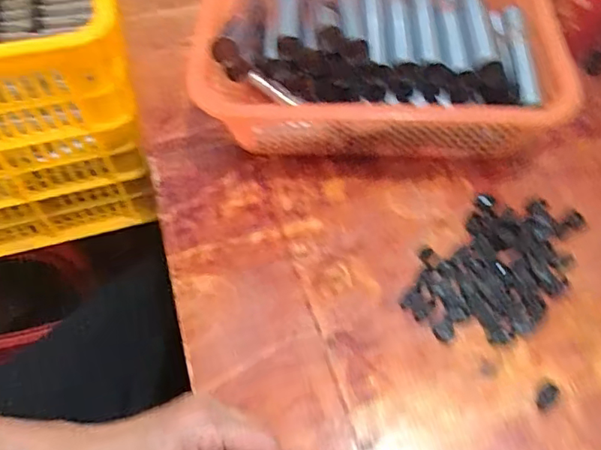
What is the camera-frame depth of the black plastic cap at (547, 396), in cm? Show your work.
Edge pixels: (546, 382), (546, 411)
Physical size across the line of sight ≈ 2.2 cm
Size in pixels = 411 - 382 = 29 px
Focal length ≈ 540 px
Distance from the camera = focal length × physical size / size in pixels = 540 × 2.2 / 29 = 41.0 cm
